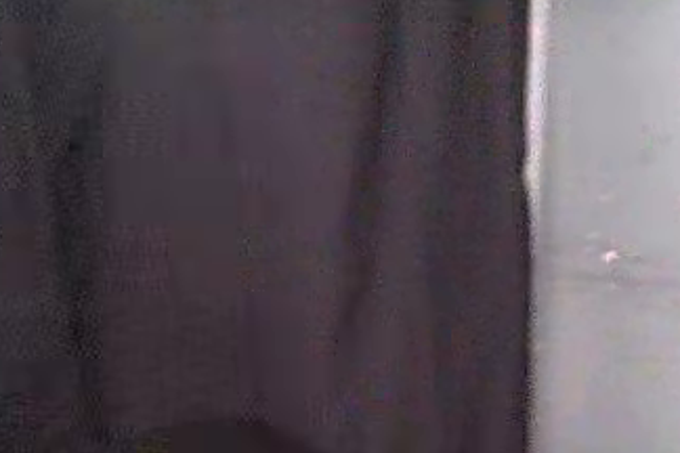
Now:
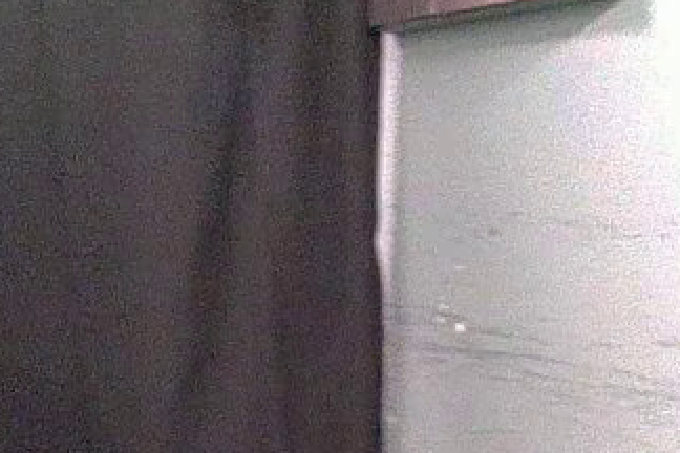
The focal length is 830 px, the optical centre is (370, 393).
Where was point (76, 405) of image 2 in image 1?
[246, 336]
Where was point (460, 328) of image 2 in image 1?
[609, 256]
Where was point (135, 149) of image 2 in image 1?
[294, 94]
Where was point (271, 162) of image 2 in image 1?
[422, 97]
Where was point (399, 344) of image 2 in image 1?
[548, 274]
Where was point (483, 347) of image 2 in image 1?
[632, 275]
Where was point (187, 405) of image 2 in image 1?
[346, 335]
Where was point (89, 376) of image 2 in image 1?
[257, 309]
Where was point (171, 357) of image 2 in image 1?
[330, 290]
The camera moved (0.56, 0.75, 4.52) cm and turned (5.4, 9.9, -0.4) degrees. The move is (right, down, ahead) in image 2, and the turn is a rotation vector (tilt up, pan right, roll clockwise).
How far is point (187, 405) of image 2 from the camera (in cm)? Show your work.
Same point in image 1: (346, 335)
Lens distortion: small
With the camera's turn undone = (346, 335) rotated by (-5.4, -9.9, 0.4) degrees = (201, 412)
Shift in x = 201 - 187 = 14 px
Pixels from centre = 201 - 370 = -169 px
Depth = (focal length * move right - pixels from centre * move ahead) / shift = (830 * 0.56 - (-169) * 4.52) / 14 = (464.8 - (-763.88)) / 14 = 1228.68 / 14 = 87.8 cm
